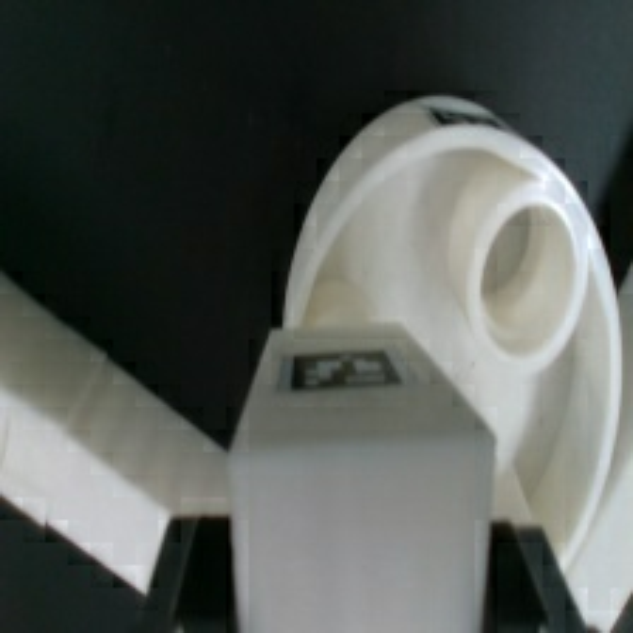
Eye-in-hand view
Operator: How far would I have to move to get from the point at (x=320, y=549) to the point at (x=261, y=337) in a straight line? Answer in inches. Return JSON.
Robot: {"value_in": 4}
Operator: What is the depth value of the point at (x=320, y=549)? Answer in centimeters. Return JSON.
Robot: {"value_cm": 7}
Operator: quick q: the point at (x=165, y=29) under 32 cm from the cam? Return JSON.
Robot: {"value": true}
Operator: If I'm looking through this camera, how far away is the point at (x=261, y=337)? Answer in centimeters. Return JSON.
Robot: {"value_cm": 16}
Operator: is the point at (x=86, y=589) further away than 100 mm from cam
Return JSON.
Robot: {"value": true}
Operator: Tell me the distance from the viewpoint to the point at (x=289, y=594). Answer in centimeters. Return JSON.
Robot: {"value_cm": 7}
